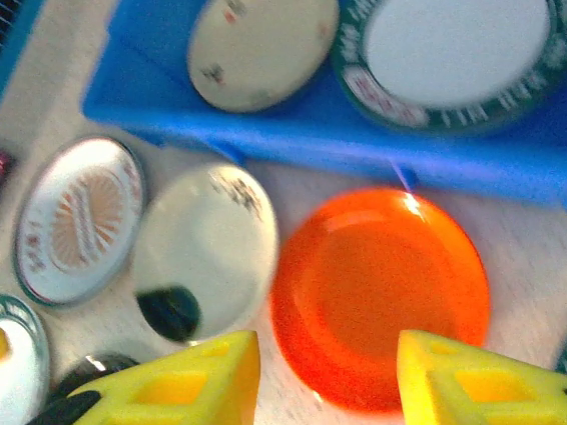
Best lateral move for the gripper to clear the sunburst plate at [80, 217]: right.
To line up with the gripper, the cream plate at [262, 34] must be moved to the right in this image.
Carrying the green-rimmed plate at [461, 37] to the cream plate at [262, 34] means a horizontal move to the left in the frame.
